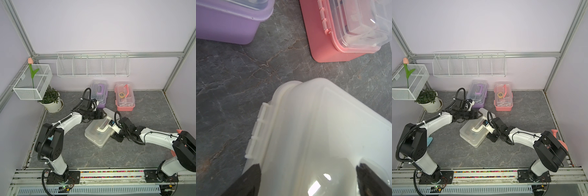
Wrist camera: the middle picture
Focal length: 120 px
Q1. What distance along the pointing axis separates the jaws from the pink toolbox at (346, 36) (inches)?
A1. 6.1 in

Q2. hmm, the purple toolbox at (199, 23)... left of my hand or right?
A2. Left

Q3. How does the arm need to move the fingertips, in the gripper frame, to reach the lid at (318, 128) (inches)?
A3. Right by 0.4 in, up by 1.3 in and forward by 0.3 in

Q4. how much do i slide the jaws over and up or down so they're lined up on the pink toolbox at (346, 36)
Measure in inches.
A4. Right by 2.6 in and up by 3.6 in

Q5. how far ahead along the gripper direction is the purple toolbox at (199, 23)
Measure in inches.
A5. 3.2 in

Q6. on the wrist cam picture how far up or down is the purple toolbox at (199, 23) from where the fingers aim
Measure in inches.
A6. Up by 4.0 in

